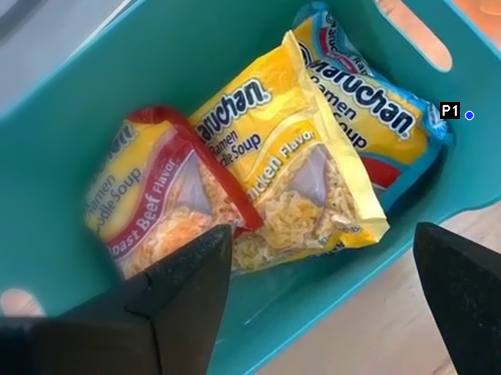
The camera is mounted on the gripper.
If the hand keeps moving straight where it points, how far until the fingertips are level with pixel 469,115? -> Roughly 9.8 cm
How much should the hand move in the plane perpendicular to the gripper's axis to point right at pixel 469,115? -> Right by 8.5 cm, up by 1.8 cm
